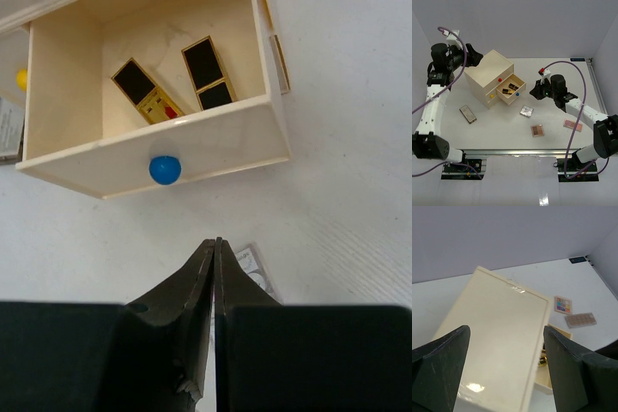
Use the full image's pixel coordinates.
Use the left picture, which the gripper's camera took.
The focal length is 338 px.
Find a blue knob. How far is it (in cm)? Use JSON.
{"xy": [166, 169], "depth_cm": 19.5}
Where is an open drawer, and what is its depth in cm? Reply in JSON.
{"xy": [212, 141], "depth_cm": 18.3}
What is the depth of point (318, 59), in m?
0.317
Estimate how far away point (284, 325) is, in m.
0.033
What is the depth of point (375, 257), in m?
0.264
